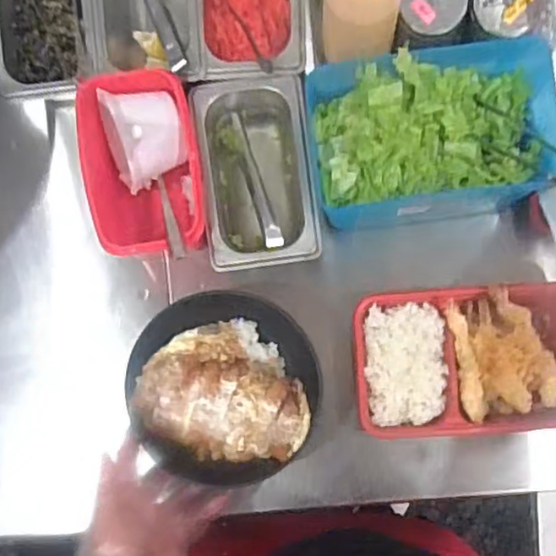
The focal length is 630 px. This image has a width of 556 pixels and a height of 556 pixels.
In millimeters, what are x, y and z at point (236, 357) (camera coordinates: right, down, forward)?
(-40, 80, 615)

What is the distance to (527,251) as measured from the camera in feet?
2.380

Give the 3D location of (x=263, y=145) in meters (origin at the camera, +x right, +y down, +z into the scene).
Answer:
(-0.013, -0.125, 0.681)

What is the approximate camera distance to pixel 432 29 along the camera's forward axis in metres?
0.635

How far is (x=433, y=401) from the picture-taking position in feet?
1.976

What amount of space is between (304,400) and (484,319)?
19.2 cm

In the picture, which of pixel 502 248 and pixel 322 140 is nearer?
pixel 322 140

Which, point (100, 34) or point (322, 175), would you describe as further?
point (100, 34)

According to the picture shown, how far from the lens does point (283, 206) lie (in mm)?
674

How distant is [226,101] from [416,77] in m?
0.182

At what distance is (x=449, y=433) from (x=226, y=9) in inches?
18.61

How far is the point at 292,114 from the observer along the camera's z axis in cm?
64.3

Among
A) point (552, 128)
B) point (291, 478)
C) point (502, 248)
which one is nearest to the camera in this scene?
point (552, 128)

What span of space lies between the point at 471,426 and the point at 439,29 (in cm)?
36.9

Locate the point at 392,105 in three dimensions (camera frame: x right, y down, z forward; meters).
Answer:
(0.101, -0.141, 0.585)

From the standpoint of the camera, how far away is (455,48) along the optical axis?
24.99 inches

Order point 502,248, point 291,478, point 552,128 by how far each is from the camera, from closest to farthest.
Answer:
point 552,128, point 291,478, point 502,248

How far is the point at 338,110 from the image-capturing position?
609 millimetres

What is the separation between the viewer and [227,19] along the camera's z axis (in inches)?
27.44

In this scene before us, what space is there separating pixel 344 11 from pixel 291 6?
0.267 feet

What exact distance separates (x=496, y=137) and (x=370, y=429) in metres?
0.303

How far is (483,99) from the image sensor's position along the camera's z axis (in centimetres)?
62.3

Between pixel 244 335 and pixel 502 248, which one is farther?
pixel 502 248
